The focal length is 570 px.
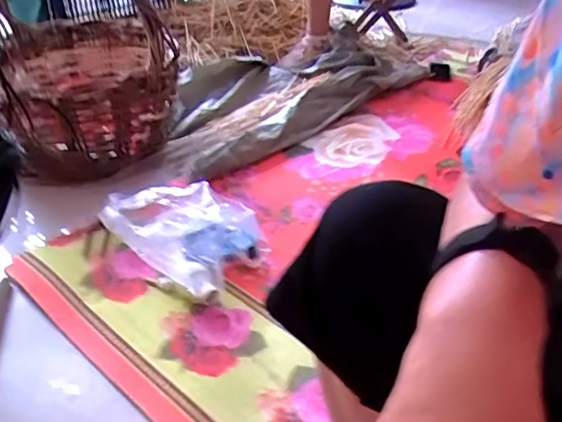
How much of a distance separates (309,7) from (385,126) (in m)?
0.60

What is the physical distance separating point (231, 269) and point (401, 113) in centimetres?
81.0

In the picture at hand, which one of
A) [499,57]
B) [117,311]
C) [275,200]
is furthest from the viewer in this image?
[499,57]

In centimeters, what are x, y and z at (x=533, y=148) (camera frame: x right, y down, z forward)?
(12.4, -3.1, 29.0)

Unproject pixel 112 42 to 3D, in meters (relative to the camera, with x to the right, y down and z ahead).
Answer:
(-0.445, -0.446, 1.493)

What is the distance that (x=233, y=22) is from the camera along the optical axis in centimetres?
186.6

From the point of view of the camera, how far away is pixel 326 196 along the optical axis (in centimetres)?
133.4

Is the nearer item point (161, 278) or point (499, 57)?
point (161, 278)

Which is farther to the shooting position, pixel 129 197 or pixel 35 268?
pixel 35 268

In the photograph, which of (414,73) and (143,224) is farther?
(414,73)

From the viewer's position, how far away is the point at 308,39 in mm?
1903

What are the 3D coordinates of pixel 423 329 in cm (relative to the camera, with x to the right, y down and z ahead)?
(7.2, 6.0, 29.3)

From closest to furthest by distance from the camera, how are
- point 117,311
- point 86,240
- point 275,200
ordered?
1. point 117,311
2. point 86,240
3. point 275,200

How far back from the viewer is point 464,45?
6.932 ft

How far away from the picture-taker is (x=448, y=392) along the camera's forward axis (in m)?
0.26

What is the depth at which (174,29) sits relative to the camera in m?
1.81

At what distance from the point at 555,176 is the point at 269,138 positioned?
1.16m

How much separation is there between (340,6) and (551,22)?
2.03m

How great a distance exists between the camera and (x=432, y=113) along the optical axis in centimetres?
165.4

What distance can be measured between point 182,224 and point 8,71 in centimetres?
83.7

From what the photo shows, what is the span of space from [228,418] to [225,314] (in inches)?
8.39

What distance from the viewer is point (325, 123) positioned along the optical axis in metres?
1.53

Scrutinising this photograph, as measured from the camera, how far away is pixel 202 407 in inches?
33.44
